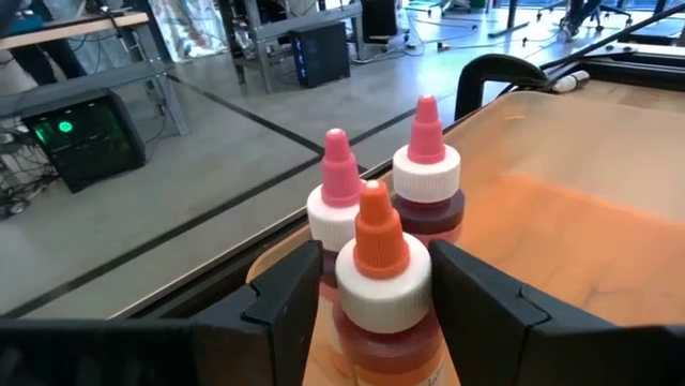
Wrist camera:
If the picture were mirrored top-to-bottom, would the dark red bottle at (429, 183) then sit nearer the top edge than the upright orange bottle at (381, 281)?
no
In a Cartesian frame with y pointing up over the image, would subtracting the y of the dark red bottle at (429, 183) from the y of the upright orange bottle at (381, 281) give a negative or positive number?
negative
